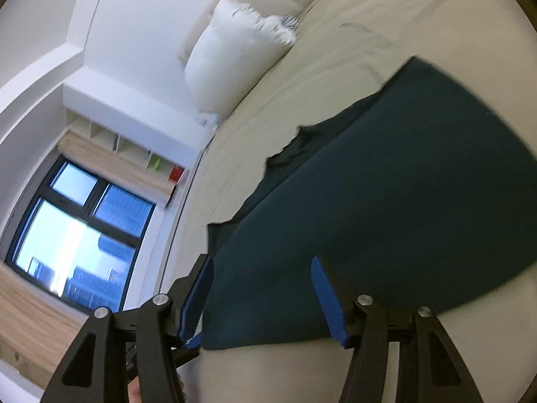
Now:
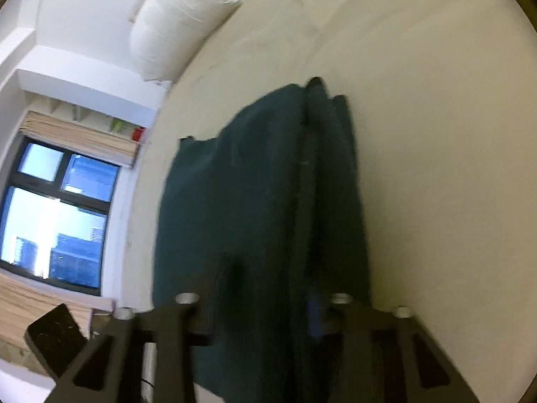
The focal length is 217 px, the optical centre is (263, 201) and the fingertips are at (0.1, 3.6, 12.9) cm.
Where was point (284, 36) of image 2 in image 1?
[361, 52]
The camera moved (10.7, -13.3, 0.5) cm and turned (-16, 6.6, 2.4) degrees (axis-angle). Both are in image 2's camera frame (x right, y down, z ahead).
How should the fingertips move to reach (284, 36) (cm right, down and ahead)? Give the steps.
In image 1: (361, 52)
Lens distortion: too large to triangulate
Depth: about 20.9 cm
Right of the camera: about 2.5 cm
Down from the camera: about -20.1 cm
From the fingertips = (right, down, depth) - fingertips = (2.5, -20.1, 20.9) - (0.1, 3.6, 12.9) = (2.4, -23.7, 8.0) cm
Is that point where the fingertips would close? no
